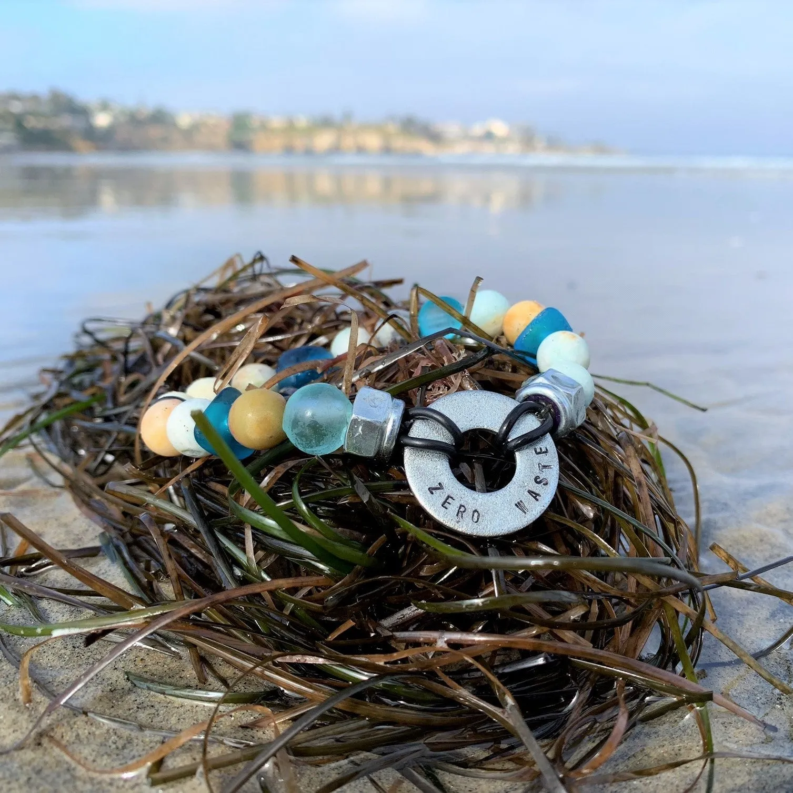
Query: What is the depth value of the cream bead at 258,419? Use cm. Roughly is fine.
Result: 15 cm
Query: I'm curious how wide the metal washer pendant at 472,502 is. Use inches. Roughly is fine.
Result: 1 in
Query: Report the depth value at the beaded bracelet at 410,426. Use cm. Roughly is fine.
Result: 15 cm
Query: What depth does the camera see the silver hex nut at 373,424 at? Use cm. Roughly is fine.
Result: 15 cm
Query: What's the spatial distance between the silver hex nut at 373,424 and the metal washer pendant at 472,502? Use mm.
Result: 19 mm
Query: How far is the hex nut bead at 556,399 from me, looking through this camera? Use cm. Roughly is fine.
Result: 15 cm
